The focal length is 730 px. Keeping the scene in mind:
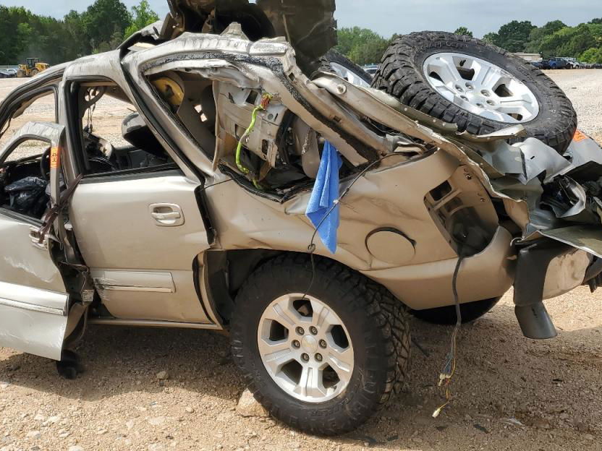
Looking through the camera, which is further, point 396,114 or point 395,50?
point 395,50

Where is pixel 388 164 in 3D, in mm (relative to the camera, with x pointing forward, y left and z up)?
(3489, -419, 293)

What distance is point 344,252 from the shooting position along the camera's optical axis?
3.62 m

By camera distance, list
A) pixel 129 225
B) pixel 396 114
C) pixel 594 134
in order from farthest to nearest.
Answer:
pixel 594 134
pixel 129 225
pixel 396 114

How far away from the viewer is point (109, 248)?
428 centimetres

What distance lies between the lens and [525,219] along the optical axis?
11.3 feet

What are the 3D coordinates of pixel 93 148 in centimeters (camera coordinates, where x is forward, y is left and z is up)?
(528, 152, 57)

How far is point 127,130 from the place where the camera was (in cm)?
493

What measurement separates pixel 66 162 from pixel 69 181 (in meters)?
0.12

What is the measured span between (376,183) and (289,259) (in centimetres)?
68

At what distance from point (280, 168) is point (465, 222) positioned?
1.01 meters

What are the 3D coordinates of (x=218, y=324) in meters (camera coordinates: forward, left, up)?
(4.24, 0.48, -0.58)

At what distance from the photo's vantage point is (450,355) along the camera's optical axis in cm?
369

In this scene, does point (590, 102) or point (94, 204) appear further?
point (590, 102)

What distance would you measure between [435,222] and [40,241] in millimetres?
2355

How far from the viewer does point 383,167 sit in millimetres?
3492

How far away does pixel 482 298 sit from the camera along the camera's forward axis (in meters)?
3.69

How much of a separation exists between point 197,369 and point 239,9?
2292 mm

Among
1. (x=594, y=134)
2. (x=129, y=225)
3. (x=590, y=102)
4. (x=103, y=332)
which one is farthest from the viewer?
(x=590, y=102)

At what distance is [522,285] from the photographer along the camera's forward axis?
348 cm

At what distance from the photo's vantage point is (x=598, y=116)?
19.2m

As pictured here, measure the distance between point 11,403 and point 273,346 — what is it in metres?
1.72

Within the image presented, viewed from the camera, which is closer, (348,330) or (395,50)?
(348,330)
